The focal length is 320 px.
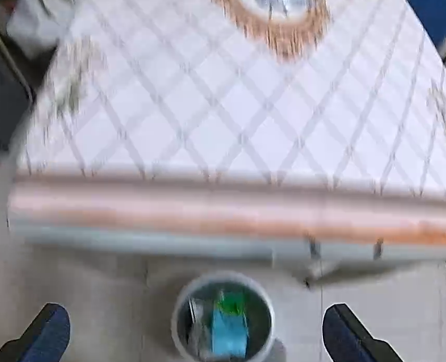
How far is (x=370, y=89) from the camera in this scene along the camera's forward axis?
1.535ft

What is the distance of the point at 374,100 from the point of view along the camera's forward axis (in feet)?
1.50

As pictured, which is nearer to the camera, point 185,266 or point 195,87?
point 195,87

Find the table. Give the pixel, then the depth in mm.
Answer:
[244,78], 437 mm

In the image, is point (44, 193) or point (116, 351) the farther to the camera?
point (116, 351)

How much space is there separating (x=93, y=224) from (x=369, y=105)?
422 millimetres

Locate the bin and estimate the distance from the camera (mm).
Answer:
(223, 331), 737 mm

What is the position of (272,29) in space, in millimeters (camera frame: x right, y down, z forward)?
(88, -259, 498)

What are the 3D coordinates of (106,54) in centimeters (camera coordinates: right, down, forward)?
(-17.0, -19.6, 43.5)

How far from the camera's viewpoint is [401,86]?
48.5 cm

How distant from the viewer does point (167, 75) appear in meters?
0.43

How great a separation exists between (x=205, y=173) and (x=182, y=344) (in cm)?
55.2

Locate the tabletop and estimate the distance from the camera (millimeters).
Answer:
[244,110], 412 millimeters

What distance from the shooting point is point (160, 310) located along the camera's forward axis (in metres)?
0.96

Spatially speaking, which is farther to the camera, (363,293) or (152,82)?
(363,293)

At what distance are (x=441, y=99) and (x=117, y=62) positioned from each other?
1.880 feet

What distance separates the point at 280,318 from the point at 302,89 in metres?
0.82

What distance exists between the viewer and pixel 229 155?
381 millimetres

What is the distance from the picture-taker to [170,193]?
1.147 feet

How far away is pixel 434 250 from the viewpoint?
381 millimetres
